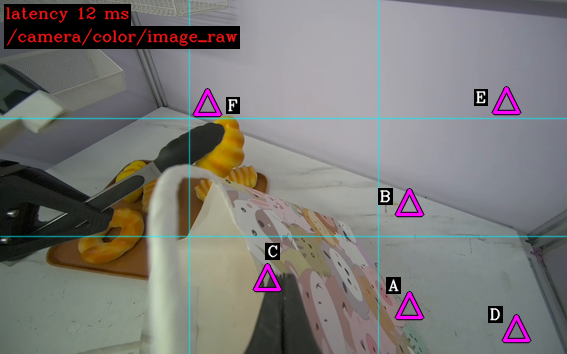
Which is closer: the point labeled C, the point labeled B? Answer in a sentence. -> The point labeled C is the nearer one.
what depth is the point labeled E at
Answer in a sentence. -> I'd estimate 35.4cm.
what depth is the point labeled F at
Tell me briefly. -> About 69.7cm from the camera.
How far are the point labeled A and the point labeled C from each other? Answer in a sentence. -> That's roughly 36.2cm.
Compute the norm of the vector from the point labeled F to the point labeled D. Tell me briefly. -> About 87.4cm.
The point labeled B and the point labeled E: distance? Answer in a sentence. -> They're about 25.1cm apart.
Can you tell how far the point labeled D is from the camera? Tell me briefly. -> 32.4cm.
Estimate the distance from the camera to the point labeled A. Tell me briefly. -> 34.0cm, roughly.
